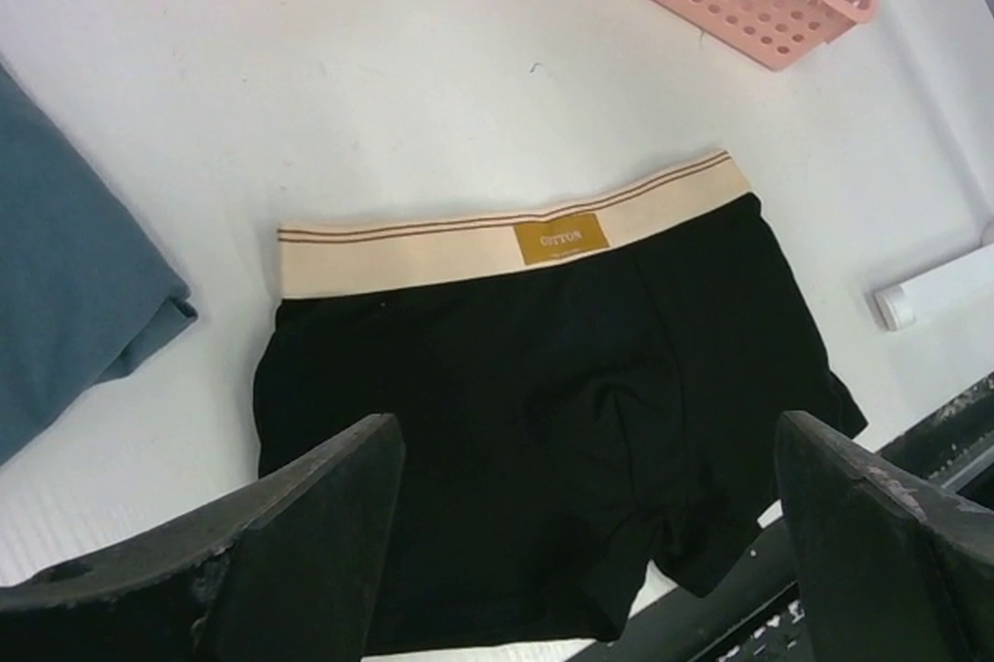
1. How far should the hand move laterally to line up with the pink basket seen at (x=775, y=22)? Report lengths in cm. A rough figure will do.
Approximately 12 cm right.
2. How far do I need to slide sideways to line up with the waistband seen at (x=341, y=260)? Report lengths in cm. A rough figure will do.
I'd say 12 cm left.
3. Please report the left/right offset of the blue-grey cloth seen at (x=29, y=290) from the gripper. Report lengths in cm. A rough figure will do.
21 cm left.
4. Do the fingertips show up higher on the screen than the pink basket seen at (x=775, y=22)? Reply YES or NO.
NO.
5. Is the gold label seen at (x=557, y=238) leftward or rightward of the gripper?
Looks like left.
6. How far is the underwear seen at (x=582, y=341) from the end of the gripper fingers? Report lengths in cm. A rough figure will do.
I'd put it at 25 cm.
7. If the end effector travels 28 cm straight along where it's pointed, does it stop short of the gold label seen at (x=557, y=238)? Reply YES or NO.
NO
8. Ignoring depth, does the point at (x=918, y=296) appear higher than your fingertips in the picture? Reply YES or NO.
YES.
